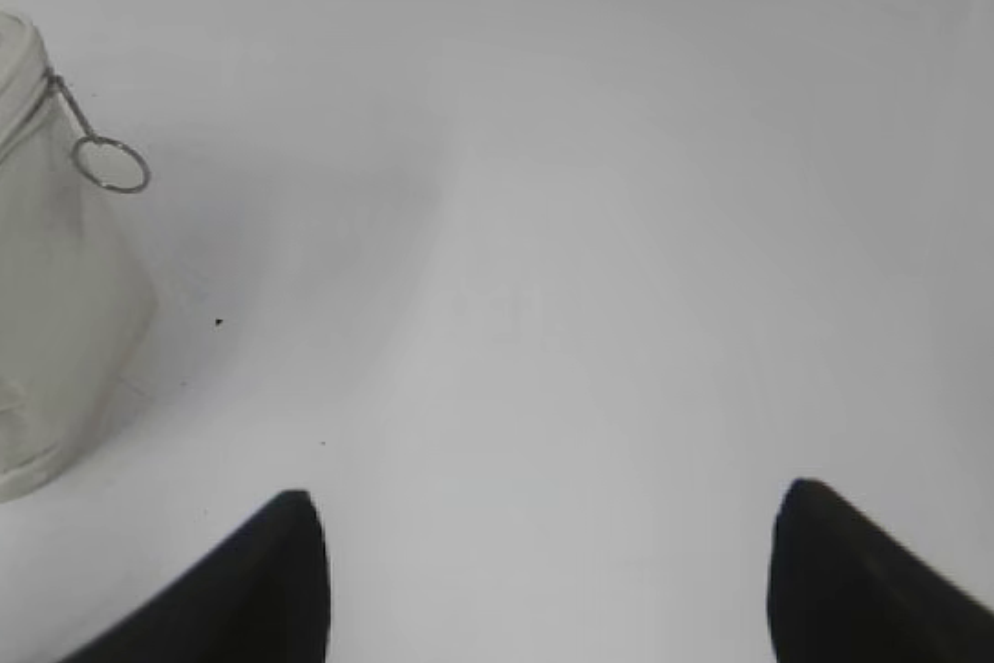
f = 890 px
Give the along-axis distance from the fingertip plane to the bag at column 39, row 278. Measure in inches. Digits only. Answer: 9
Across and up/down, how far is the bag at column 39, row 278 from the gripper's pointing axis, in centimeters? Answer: 18 to the left, 3 down
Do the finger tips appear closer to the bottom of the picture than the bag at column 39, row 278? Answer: yes
